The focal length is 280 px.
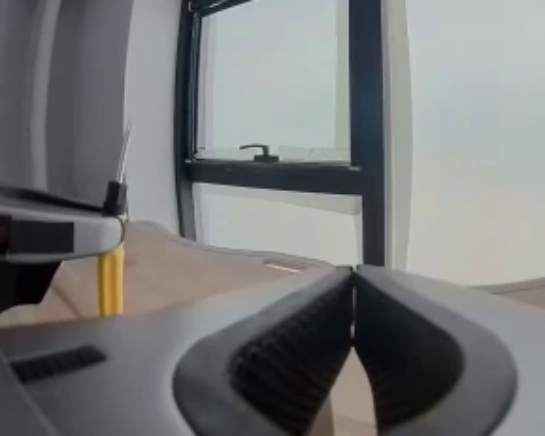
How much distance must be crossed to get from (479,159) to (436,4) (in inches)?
21.72

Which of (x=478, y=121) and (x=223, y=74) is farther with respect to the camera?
(x=223, y=74)

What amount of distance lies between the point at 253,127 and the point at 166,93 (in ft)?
1.452

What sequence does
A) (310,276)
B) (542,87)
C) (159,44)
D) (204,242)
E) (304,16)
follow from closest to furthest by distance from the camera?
(310,276), (542,87), (304,16), (159,44), (204,242)

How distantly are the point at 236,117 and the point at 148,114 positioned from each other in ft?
1.264

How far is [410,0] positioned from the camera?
68.6 cm

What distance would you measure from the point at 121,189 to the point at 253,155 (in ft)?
3.322

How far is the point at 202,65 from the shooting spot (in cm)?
124.5

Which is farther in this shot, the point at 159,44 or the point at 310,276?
the point at 159,44

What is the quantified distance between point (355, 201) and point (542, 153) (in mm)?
645

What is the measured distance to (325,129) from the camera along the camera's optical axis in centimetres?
100.4

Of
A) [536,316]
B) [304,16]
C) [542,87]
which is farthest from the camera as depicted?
[304,16]

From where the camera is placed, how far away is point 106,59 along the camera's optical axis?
1.132m

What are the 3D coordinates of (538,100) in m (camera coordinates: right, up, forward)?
(0.793, 0.305, 0.564)

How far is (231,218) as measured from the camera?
4.438 feet

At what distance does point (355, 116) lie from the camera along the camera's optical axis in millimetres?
829

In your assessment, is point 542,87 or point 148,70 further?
point 148,70

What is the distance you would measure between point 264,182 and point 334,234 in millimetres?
337

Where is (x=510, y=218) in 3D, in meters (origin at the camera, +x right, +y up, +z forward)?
(0.740, -0.049, 0.726)

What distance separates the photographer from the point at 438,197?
2.763 feet

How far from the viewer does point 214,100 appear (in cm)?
127.5

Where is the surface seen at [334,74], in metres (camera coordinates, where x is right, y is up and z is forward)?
(0.209, 0.510, 0.918)

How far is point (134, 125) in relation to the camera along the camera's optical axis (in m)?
1.148
